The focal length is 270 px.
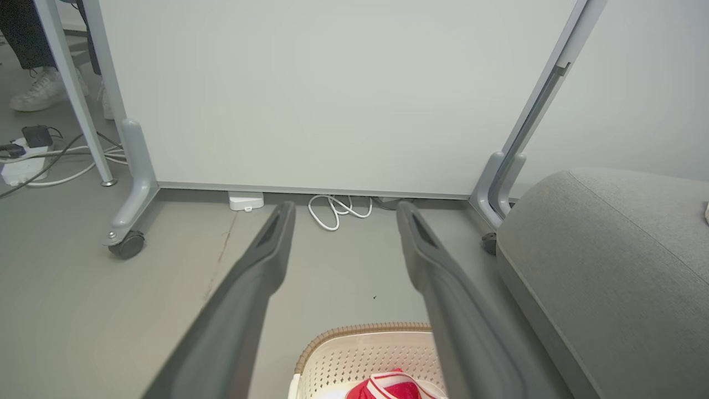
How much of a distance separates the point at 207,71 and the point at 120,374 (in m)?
0.563

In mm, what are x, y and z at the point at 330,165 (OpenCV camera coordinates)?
(-63, -68, 727)

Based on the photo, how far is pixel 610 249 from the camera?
40.1cm

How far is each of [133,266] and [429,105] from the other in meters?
0.766

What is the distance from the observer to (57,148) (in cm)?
82.2

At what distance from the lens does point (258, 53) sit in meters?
0.545

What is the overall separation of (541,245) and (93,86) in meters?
1.662

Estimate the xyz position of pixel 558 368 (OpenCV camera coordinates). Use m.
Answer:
(0.371, 0.323, 0.470)

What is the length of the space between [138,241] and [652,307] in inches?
35.93

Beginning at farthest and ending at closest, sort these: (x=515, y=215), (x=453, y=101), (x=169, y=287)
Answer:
(x=453, y=101) > (x=515, y=215) > (x=169, y=287)

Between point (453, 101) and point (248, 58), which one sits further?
point (453, 101)

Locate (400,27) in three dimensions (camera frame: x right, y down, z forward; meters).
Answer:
(0.097, -0.338, 0.554)

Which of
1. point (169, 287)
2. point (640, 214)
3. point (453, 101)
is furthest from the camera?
point (453, 101)

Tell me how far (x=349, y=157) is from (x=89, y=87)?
3.952 feet

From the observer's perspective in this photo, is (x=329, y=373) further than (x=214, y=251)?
No

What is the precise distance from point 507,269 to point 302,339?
18.52 inches

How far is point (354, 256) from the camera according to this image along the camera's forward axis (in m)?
0.687

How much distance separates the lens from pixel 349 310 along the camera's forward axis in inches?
22.31

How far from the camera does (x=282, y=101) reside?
610 millimetres

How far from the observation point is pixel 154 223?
66.9 centimetres

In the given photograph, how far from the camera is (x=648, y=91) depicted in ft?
2.341

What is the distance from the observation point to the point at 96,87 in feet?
3.588
